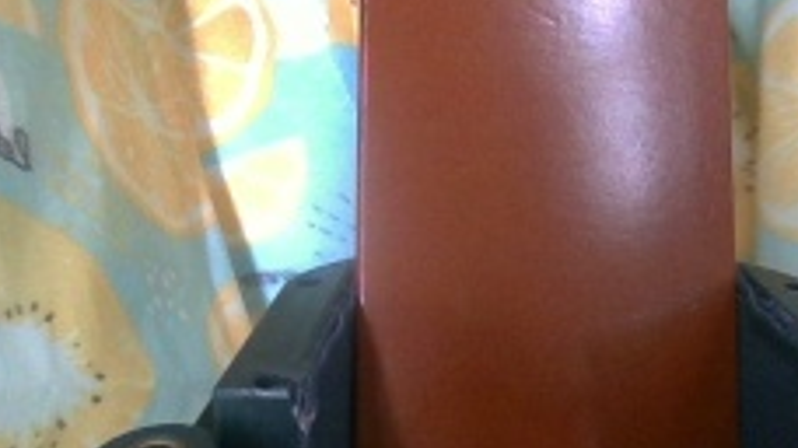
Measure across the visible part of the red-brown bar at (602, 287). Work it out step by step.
Real size ~ 4.1 cm
Opposite edges: (362, 287), (733, 287)
Size in the image = 733 - 362 = 371 px
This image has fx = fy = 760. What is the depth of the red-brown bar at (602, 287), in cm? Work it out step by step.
Distance from the camera = focal length * real size / size in the image = 760 * 4.1 / 371 = 8.4 cm
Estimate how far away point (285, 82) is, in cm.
16.6
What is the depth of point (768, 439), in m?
0.078
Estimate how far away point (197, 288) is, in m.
0.139
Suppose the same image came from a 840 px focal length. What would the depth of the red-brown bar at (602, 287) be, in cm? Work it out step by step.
Distance from the camera = focal length * real size / size in the image = 840 * 4.1 / 371 = 9.3 cm
